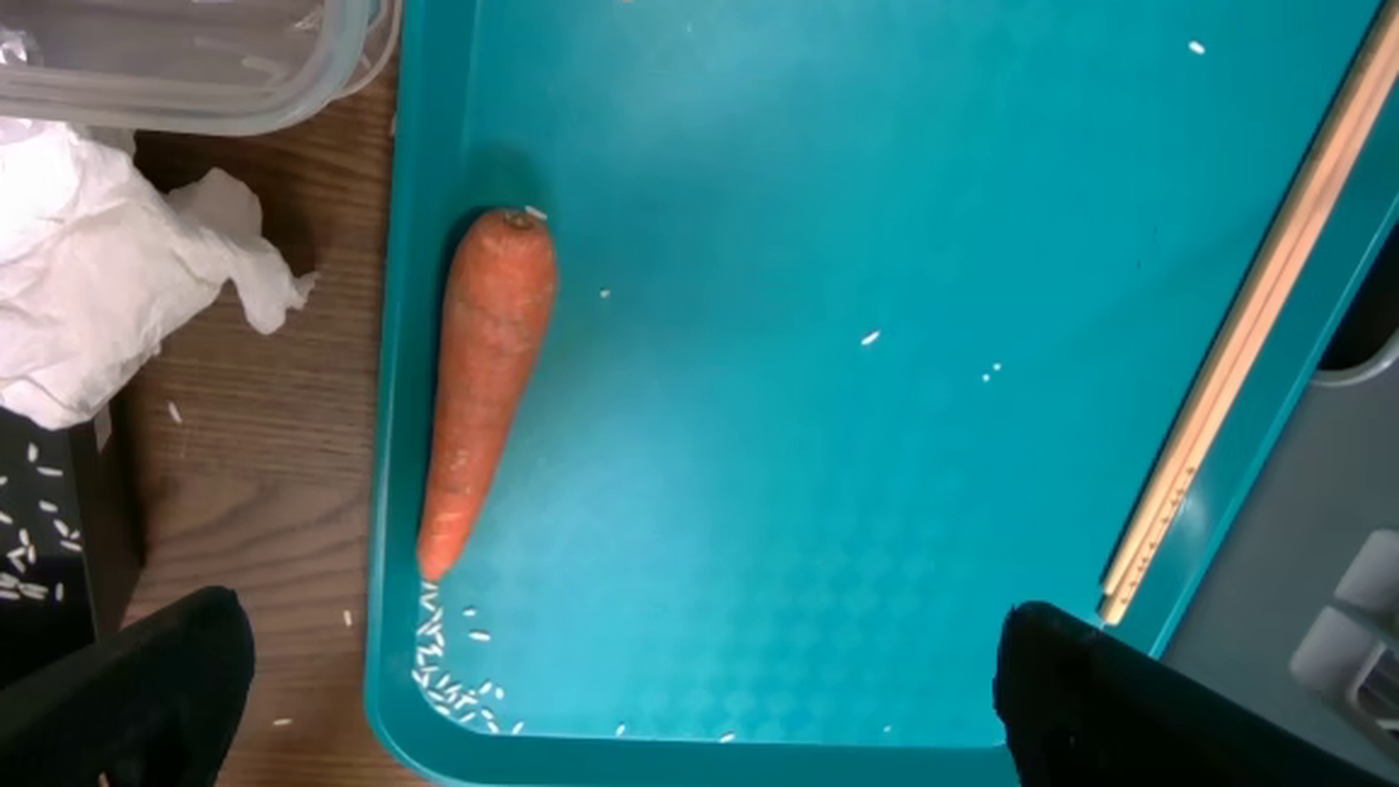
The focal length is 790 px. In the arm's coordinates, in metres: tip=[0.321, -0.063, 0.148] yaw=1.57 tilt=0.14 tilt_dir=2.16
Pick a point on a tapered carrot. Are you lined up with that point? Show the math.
Tapered carrot: pixel (504, 279)
Going straight down, the gripper lands at: (564, 277)
Gap right in the image ≈ -0.016 m
Gap up in the image ≈ 0.008 m
Image right, in the arm's axes = (cos(yaw), sin(yaw)) = (cos(1.57), sin(1.57)) = (0.001, 1.000)
Image up, in the arm's axes = (-sin(yaw), cos(yaw)) = (-1.000, 0.001)
Move = gap right × image right + gap up × image up = -0.016 × (0.001, 1.000) + 0.008 × (-1.000, 0.001) = (-0.008, -0.016) m
New position = tip + move = (0.321, -0.063) + (-0.008, -0.016) = (0.313, -0.079) m
Length of the move = √((-0.008)² + (-0.016)²) = 0.018 m
Lined up (within 0.02 m)? 0.018 < 0.02, so yes
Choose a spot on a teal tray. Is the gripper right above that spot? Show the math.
Teal tray: pixel (901, 146)
Going straight down, the gripper lands at: (564, 277)
Gap right in the image ≈ 0.100 m
Gap up in the image ≈ 0.038 m
Image right, in the arm's axes = (cos(yaw), sin(yaw)) = (cos(1.57), sin(1.57)) = (0.001, 1.000)
Image up, in the arm's axes = (-sin(yaw), cos(yaw)) = (-1.000, 0.001)
Move = gap right × image right + gap up × image up = 0.100 × (0.001, 1.000) + 0.038 × (-1.000, 0.001) = (-0.038, 0.100) m
New position = tip + move = (0.321, -0.063) + (-0.038, 0.100) = (0.283, 0.037) m
Length of the move = √((-0.038)² + 0.100²) = 0.107 m
Lined up (within 0.02 m)? 0.107 ≥ 0.02, so no
